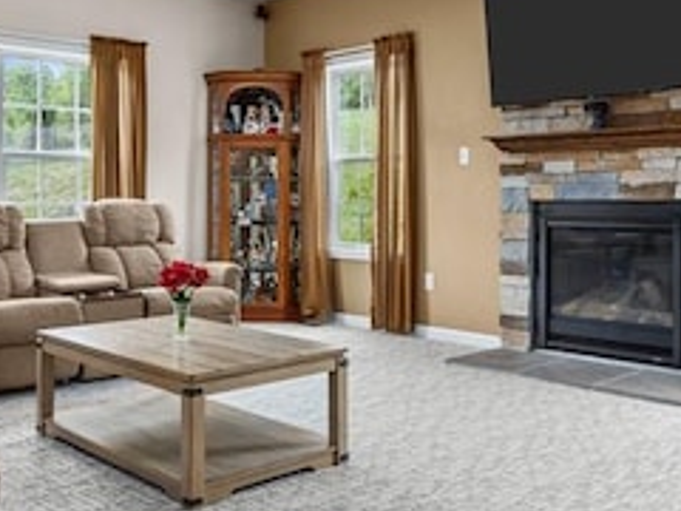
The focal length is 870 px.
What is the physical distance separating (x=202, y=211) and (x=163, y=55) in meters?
1.30

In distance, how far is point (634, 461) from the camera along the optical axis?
3.41m

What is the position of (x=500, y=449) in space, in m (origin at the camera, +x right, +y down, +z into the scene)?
(0.65, 0.78, 3.56)

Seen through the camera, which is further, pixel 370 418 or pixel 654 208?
pixel 654 208

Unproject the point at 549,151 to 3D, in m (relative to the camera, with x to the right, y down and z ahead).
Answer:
(1.30, -0.65, 5.39)

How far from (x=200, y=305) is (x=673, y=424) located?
267 centimetres

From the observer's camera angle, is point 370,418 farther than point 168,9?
No

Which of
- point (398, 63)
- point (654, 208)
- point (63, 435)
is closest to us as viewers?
point (63, 435)

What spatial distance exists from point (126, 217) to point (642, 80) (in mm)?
3328

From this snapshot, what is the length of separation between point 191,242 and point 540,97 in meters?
3.17

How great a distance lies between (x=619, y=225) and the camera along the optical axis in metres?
5.11

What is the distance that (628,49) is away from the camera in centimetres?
485

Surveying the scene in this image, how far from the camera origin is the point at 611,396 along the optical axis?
4.45 m

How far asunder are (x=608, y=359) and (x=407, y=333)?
1.61 meters

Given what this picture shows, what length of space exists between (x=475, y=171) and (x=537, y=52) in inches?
38.9

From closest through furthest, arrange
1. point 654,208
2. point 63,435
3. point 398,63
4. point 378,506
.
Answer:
1. point 378,506
2. point 63,435
3. point 654,208
4. point 398,63

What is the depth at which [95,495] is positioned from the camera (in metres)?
3.04

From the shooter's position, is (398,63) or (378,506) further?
(398,63)

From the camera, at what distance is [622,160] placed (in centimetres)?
507

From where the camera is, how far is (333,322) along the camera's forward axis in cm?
698

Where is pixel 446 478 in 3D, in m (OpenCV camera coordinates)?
(0.39, 0.80, 3.21)

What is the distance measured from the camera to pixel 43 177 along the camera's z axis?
6.31 m

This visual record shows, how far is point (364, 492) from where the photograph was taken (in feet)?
10.0
